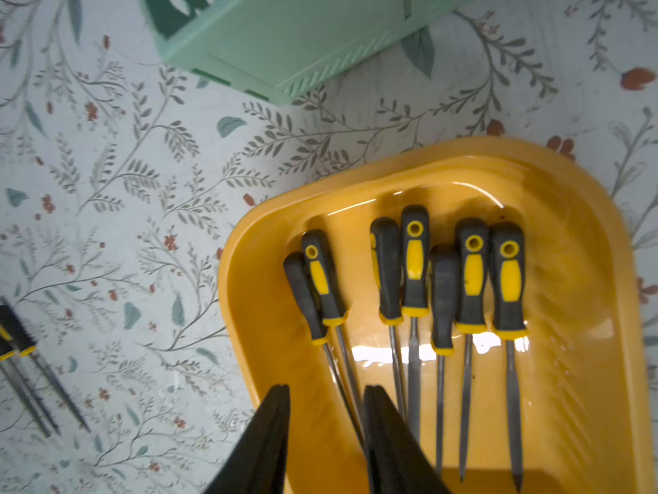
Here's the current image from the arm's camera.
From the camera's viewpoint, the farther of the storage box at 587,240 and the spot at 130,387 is the spot at 130,387.
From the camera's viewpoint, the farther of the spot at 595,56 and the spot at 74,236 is the spot at 74,236.
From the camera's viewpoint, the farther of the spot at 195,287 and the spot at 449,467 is the spot at 195,287.
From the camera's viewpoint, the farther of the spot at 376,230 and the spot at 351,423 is the spot at 351,423.
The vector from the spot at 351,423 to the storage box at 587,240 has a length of 18.9cm.
